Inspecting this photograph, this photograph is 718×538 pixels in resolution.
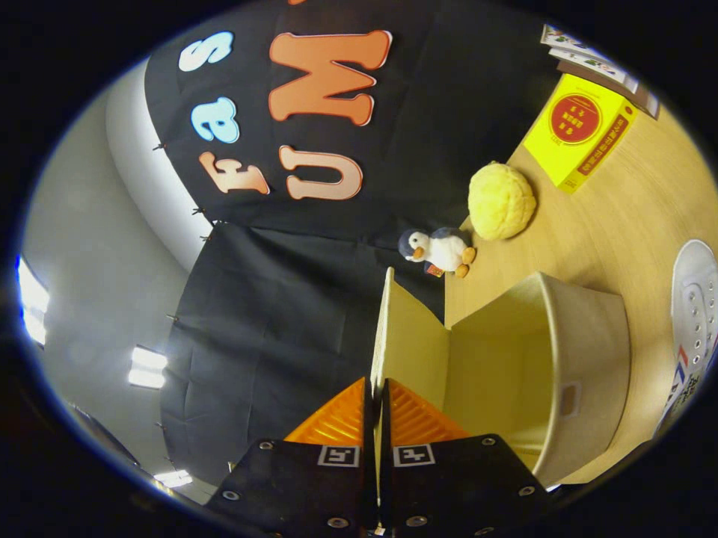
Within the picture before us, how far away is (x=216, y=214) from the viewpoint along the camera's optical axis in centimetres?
126.5

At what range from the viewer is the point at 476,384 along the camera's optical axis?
29.1 centimetres

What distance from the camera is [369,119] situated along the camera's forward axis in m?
0.573

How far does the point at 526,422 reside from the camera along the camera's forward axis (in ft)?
0.791

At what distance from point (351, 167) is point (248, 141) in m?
0.403

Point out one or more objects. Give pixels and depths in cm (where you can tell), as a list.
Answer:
- wooden table (606,224)
- round yellow plush (502,200): 38.4 cm
- cream storage box (588,351)
- small penguin plush (439,250): 65.1 cm
- yellow carton (580,131)
- white lace-up shoe (698,314)

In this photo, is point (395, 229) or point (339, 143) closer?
point (339, 143)

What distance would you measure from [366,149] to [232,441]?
56.80 inches

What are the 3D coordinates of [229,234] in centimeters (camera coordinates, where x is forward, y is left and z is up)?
(124.2, 73.4, 23.0)

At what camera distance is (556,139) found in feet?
0.876

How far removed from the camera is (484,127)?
488mm

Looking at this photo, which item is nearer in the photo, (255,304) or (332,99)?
(332,99)

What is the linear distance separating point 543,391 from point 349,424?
1.129 ft

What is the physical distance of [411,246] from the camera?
661 millimetres

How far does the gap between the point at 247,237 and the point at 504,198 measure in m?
1.218

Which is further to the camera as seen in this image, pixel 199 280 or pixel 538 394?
pixel 199 280

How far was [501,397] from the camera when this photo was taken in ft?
0.928

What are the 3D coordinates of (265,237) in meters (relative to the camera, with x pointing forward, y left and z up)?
(1.244, 0.500, 0.197)
